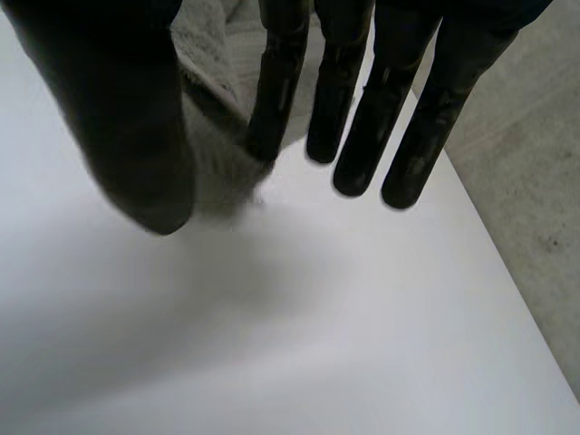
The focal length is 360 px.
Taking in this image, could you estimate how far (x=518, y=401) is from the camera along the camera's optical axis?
40.1cm

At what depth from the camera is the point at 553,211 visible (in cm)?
54.4

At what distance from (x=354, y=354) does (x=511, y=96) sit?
0.55 m

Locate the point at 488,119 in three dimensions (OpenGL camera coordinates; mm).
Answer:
(355, 168, -622)

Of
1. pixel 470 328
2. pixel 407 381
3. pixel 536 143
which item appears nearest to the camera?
pixel 407 381

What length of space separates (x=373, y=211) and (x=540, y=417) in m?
0.32

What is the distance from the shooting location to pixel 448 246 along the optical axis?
0.46 metres

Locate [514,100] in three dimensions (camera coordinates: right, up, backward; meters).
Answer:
(0.382, 0.192, -0.594)

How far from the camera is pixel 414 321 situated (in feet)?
1.11

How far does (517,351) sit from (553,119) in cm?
36.0

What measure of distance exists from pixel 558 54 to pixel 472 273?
38.2 centimetres

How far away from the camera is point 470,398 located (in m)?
0.35

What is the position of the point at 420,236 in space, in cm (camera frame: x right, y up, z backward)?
(15.8, -2.6, -41.9)

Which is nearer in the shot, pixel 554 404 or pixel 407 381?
pixel 407 381

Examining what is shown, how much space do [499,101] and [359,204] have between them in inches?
16.74

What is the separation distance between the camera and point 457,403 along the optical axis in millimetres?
330

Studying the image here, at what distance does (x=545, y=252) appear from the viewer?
54.9cm

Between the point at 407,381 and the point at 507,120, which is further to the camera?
the point at 507,120

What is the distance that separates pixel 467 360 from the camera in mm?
367

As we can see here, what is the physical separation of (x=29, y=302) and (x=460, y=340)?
1.251 feet

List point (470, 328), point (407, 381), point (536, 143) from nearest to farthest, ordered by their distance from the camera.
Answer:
1. point (407, 381)
2. point (470, 328)
3. point (536, 143)

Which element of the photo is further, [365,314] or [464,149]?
[464,149]

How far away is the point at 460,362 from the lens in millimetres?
359
